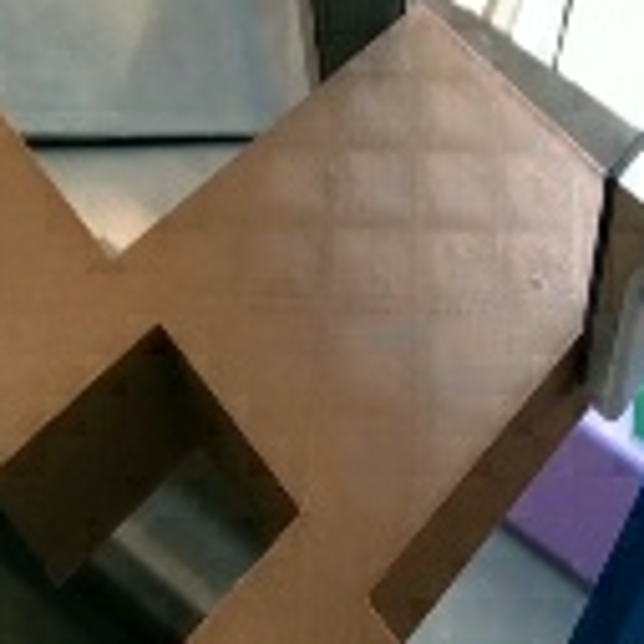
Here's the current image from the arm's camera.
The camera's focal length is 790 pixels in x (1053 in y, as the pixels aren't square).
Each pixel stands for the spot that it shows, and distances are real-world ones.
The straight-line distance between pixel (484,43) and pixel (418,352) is fifty-two centimetres.
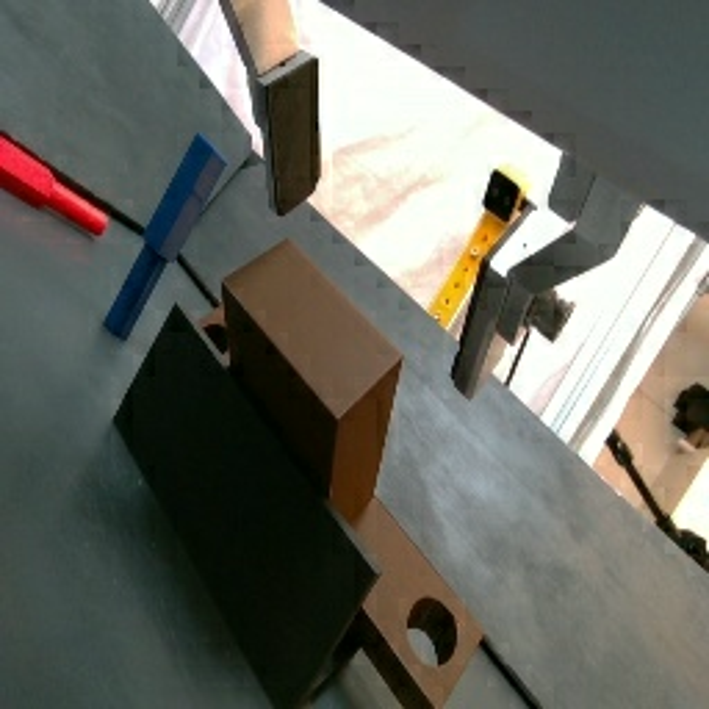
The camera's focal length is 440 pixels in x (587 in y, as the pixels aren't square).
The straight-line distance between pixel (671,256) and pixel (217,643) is sixty-one centimetres.
